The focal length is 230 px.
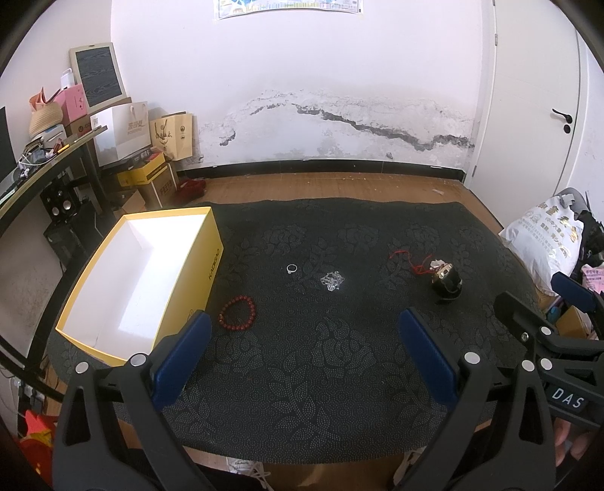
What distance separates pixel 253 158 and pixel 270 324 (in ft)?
5.072

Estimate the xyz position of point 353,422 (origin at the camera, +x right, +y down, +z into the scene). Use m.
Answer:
(0.065, 0.230, 0.229)

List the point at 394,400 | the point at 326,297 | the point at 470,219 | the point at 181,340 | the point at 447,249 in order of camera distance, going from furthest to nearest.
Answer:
the point at 470,219, the point at 447,249, the point at 326,297, the point at 394,400, the point at 181,340

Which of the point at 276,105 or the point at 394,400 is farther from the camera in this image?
the point at 276,105

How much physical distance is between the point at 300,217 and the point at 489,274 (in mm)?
474

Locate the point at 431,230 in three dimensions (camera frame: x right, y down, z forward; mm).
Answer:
(316, -32, 506)

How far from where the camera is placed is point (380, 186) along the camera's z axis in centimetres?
155.9

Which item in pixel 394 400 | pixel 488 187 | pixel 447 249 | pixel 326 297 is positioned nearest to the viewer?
pixel 394 400

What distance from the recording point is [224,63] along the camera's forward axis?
3.720 ft

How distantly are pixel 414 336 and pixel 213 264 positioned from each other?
1.266ft

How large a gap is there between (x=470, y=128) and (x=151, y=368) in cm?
216.5

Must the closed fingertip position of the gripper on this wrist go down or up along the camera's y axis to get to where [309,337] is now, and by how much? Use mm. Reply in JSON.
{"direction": "down", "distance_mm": 106}

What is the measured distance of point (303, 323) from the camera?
34.6 cm

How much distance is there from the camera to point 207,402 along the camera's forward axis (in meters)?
0.246

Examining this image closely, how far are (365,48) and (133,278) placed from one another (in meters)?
1.694

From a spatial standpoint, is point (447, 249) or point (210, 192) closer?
point (447, 249)

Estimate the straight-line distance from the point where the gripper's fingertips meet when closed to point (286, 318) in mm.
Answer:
240

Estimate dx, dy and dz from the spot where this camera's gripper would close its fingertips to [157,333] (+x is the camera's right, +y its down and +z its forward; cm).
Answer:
(-16.9, 7.0, 8.7)

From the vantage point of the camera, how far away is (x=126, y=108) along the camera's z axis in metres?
0.887

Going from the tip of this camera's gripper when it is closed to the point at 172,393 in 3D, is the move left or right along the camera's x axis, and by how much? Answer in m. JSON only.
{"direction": "left", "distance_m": 0.050}

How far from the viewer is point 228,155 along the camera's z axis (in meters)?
1.620

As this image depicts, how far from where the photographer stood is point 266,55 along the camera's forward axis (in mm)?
1121

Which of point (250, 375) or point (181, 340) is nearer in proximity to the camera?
point (181, 340)

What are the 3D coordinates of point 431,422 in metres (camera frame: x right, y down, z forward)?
(0.176, 0.244, 0.209)

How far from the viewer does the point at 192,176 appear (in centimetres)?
171.3

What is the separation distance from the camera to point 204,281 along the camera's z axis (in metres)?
0.365

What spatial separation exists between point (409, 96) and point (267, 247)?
5.146 ft
